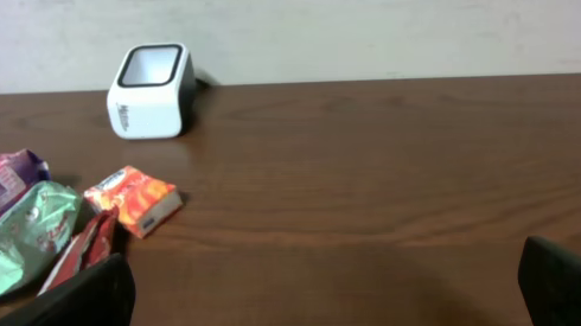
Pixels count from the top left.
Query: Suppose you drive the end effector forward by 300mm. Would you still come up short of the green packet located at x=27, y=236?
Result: no
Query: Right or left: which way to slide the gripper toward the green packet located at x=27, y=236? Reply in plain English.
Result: The green packet located at x=27, y=236? left.
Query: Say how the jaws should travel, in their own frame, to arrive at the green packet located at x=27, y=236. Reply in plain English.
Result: Move the gripper 232mm to the left, 126mm down and 173mm forward.
